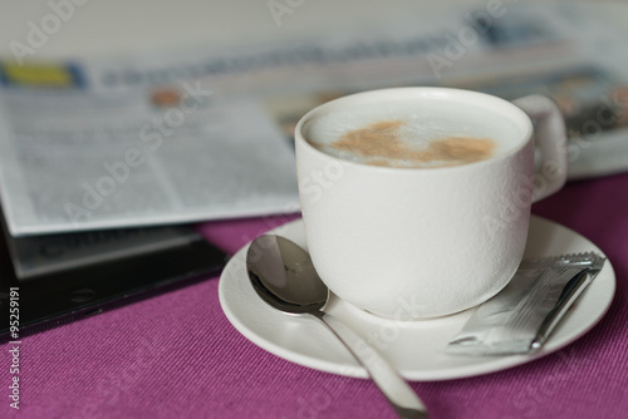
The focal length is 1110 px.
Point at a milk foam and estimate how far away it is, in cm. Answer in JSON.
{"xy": [412, 129], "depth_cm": 42.2}
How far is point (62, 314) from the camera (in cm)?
45.1
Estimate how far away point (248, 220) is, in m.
0.540
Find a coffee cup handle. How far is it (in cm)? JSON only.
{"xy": [546, 144], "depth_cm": 46.0}
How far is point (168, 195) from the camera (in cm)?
54.1
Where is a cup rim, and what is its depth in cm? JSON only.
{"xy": [422, 94], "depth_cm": 44.5}
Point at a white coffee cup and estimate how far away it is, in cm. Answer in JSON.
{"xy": [426, 208], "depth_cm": 37.7}
